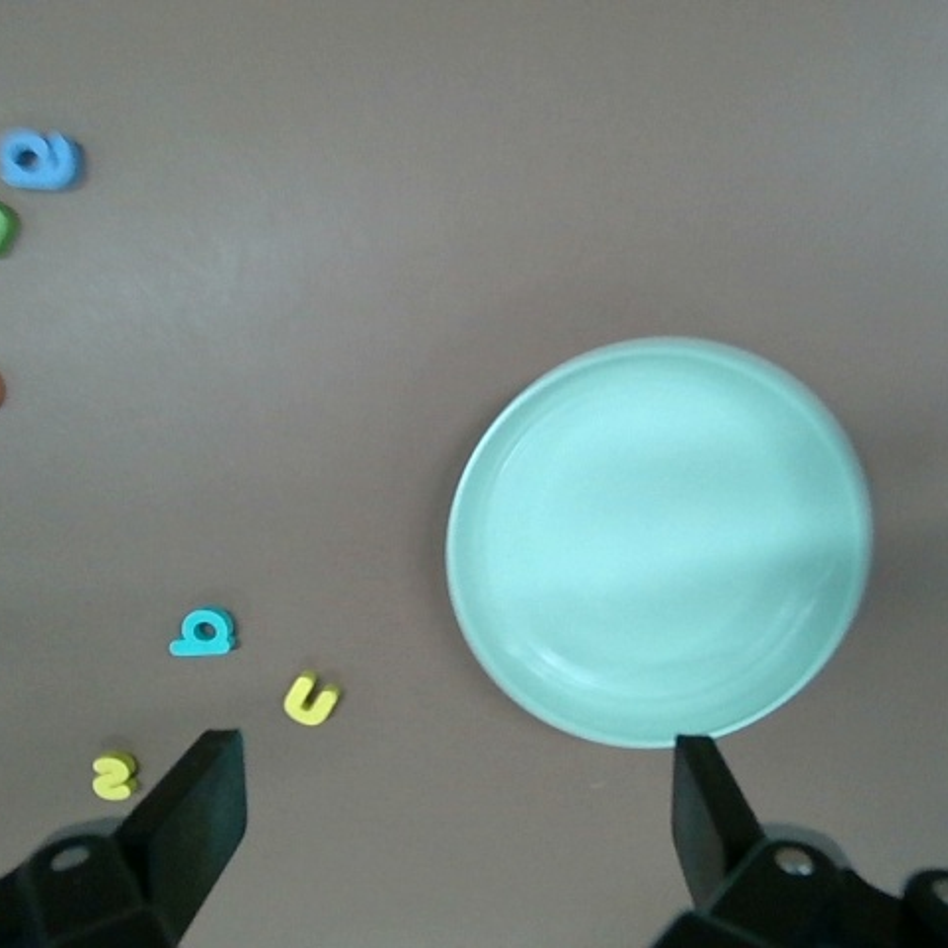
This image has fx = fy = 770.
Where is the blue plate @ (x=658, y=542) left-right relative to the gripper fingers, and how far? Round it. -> 8 centimetres to the right.
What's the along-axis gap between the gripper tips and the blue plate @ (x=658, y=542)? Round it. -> 22 centimetres.
